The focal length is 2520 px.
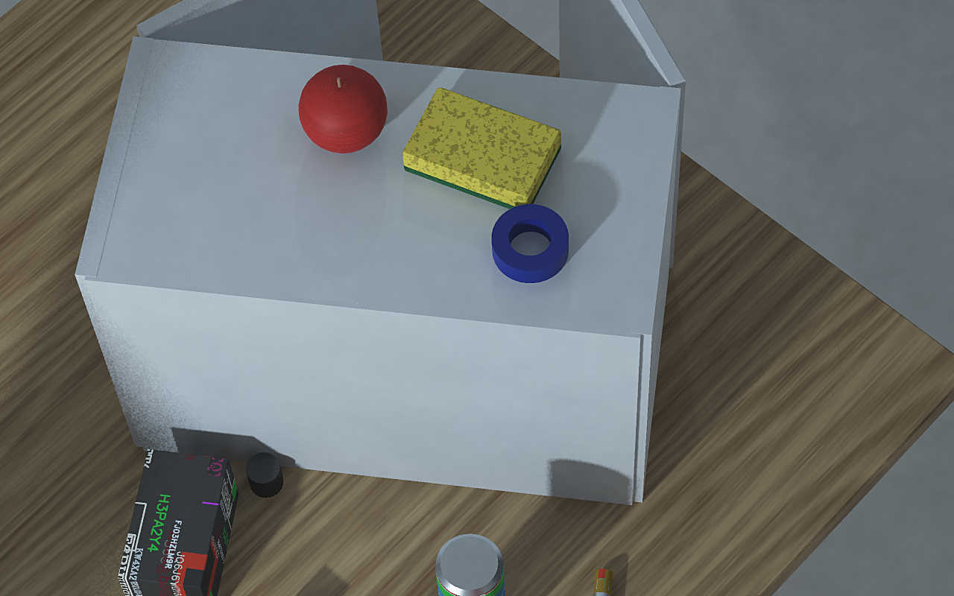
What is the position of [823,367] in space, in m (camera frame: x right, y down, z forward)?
(0.300, 0.060, 2.182)

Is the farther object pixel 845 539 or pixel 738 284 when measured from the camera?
pixel 845 539

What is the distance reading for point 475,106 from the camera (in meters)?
1.94

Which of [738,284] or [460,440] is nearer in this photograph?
[460,440]

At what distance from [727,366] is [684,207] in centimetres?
16.4

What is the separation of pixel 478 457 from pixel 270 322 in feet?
0.83

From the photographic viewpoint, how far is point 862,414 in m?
2.16

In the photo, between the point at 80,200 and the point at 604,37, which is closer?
the point at 604,37

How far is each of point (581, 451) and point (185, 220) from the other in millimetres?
378

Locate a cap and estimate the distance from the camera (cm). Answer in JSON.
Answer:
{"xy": [264, 474], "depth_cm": 211.8}

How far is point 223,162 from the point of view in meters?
1.95

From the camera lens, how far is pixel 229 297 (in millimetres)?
1896

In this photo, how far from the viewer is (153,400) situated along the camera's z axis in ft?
6.80

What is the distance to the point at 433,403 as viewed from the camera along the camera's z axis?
200.6 centimetres

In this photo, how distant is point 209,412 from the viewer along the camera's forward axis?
207.9 cm

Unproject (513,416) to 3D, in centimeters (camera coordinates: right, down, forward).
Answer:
(2.9, 9.4, 200.7)

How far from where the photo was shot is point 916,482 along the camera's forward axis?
9.209ft

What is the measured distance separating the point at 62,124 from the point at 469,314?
0.61 meters
